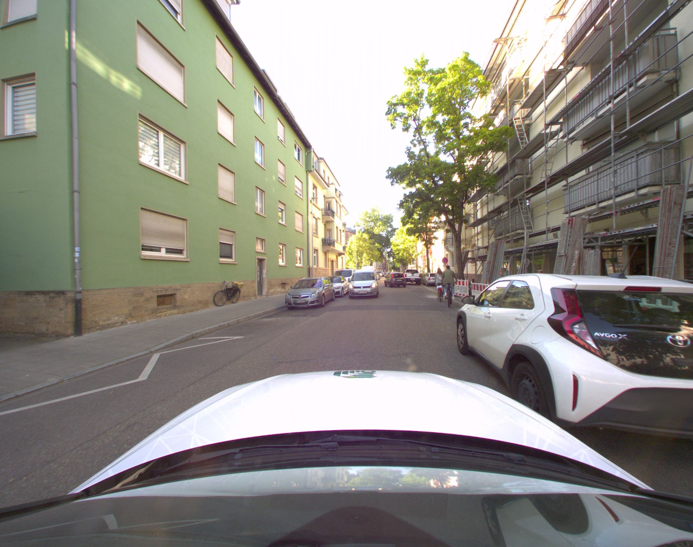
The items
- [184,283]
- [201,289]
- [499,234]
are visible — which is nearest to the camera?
[184,283]

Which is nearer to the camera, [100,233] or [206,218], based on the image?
[100,233]

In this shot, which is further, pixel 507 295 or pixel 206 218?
pixel 206 218

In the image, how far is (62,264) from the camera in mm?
6467

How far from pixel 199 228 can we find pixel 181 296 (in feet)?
9.36

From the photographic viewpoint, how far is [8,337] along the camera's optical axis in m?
6.28

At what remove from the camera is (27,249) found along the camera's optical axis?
21.8 feet

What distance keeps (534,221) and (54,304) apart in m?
18.2

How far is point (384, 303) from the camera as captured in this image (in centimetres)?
1264

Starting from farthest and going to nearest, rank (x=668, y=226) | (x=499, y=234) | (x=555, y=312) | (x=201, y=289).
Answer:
(x=499, y=234), (x=201, y=289), (x=668, y=226), (x=555, y=312)

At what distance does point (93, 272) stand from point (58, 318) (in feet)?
4.26

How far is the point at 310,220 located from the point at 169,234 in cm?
1643

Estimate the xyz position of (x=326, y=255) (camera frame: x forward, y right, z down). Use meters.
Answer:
(31.29, -3.05, -1.92)

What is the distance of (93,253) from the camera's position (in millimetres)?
6897

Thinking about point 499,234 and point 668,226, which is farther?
point 499,234

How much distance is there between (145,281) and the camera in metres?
8.30

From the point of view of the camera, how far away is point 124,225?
7.68 metres

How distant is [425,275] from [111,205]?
29.2m

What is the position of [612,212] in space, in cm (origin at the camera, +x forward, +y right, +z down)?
(750, 756, -170)

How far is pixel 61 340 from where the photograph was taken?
20.2ft

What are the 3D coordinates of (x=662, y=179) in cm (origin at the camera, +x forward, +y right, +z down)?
(648, 777, -228)

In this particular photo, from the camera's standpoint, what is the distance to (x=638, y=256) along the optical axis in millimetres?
10077

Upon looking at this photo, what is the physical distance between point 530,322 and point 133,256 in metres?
10.1
